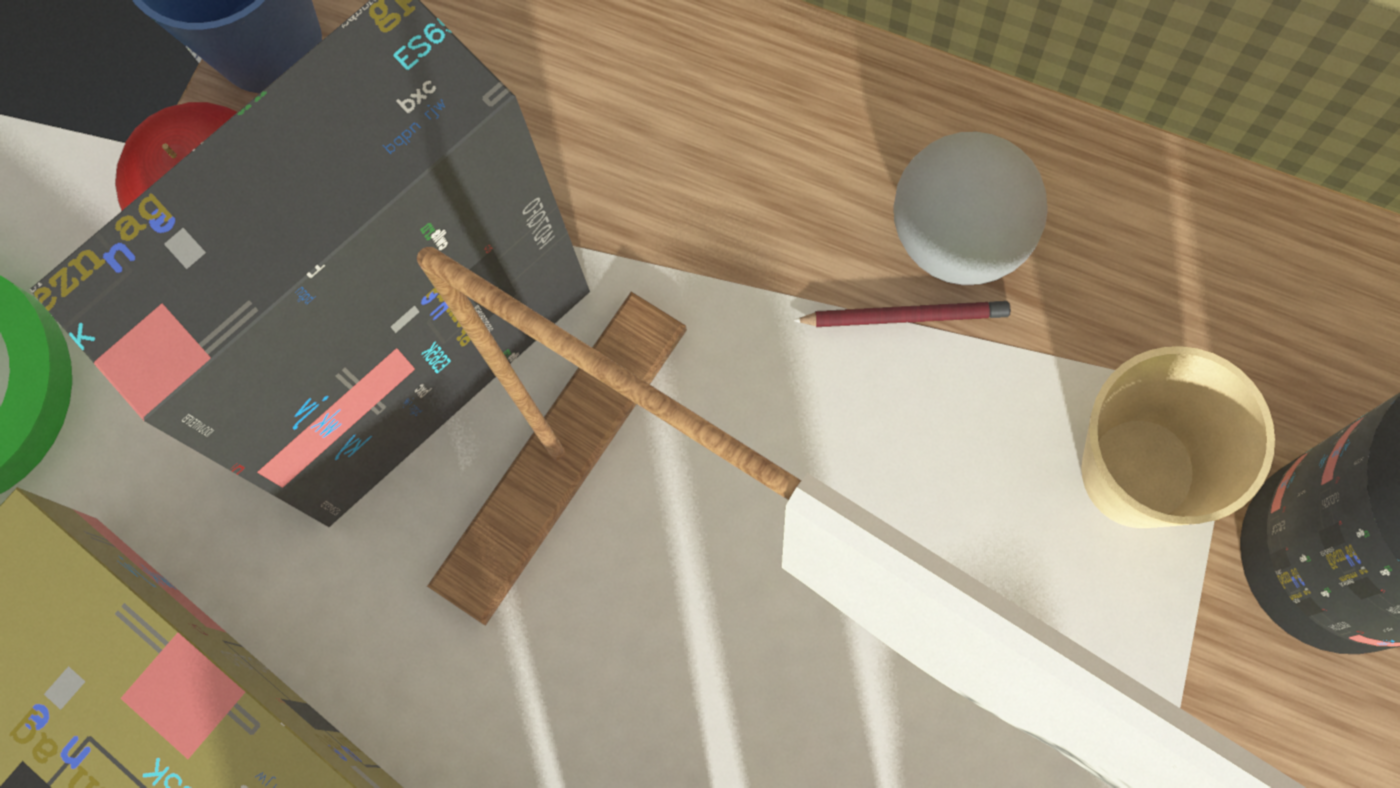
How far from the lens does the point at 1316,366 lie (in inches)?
28.02

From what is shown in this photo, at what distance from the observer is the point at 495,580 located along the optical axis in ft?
2.276

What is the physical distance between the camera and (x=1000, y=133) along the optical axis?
0.745m

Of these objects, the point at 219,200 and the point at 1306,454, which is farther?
the point at 1306,454

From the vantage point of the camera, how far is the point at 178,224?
20.50 inches

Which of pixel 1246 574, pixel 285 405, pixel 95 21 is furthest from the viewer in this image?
pixel 95 21

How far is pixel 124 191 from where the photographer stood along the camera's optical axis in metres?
0.697

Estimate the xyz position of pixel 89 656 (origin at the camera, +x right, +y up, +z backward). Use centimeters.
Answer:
(-24.0, -10.3, -62.6)

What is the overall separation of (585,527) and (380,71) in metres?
0.251

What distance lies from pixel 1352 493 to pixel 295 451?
0.389 meters

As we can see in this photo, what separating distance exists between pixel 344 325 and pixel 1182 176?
0.396 metres

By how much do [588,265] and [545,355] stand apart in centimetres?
4.7

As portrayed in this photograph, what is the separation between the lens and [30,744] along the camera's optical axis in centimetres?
61.9

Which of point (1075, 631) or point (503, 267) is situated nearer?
point (503, 267)

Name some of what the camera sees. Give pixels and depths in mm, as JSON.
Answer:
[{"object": "ball", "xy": [970, 208], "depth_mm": 669}, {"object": "box", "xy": [317, 266], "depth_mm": 515}]

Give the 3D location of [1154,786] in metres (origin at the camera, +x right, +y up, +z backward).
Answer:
(0.130, -0.112, -0.456)

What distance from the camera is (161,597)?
663mm

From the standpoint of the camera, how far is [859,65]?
2.483 ft
